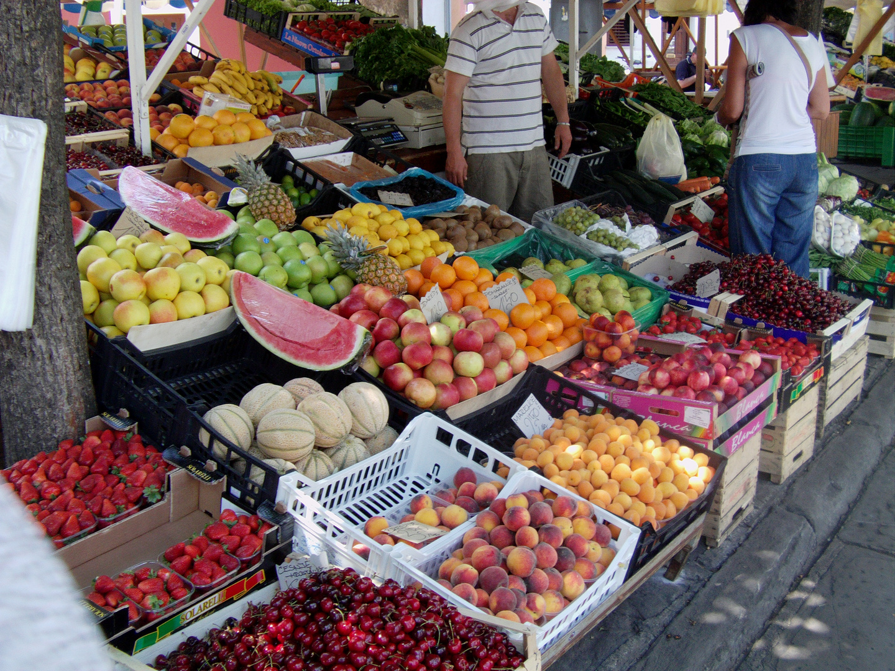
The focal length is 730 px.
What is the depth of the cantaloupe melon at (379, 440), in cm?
251.2
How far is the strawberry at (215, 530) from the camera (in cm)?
191.0
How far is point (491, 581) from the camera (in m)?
1.872
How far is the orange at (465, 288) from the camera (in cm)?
326.6
